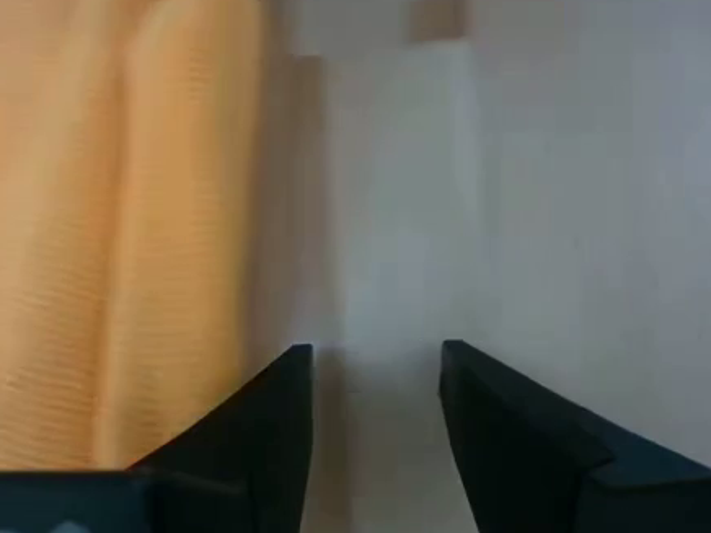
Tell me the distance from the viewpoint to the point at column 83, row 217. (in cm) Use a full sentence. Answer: From the viewpoint of this photo, the point at column 83, row 217 is 12.2 cm away.
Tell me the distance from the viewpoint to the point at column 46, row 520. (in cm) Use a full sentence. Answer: From the viewpoint of this photo, the point at column 46, row 520 is 3.4 cm away.
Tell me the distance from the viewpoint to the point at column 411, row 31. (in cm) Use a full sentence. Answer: From the viewpoint of this photo, the point at column 411, row 31 is 12.9 cm away.
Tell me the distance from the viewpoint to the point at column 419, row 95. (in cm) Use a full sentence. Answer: From the viewpoint of this photo, the point at column 419, row 95 is 12.6 cm away.
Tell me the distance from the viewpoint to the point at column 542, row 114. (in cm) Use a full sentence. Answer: From the viewpoint of this photo, the point at column 542, row 114 is 12.1 cm away.
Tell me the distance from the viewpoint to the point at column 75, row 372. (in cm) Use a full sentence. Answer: From the viewpoint of this photo, the point at column 75, row 372 is 11.6 cm away.
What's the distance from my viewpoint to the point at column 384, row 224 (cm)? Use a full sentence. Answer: The range from the camera to the point at column 384, row 224 is 12.1 cm.
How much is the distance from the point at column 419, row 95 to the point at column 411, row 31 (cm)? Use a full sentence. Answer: The straight-line distance between the point at column 419, row 95 and the point at column 411, row 31 is 1.7 cm.
